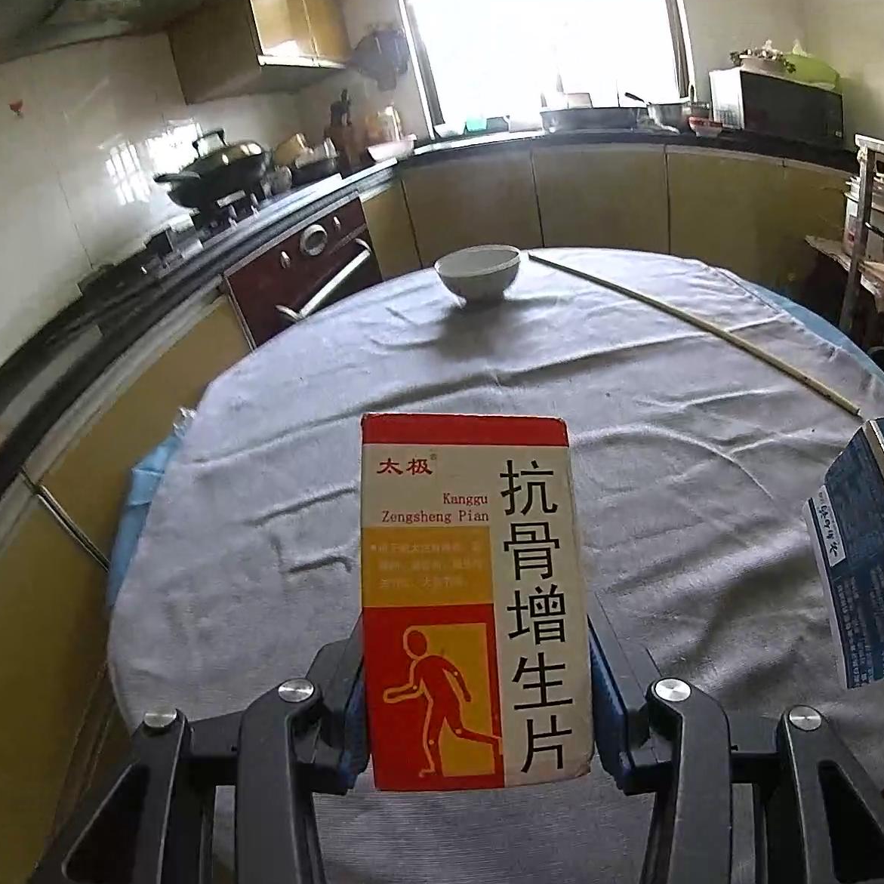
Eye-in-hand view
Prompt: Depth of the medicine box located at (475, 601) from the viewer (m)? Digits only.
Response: 0.090

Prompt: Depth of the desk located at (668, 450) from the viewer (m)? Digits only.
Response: 0.345

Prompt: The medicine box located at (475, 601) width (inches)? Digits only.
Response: 1.8

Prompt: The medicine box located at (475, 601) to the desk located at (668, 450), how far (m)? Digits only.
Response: 0.300

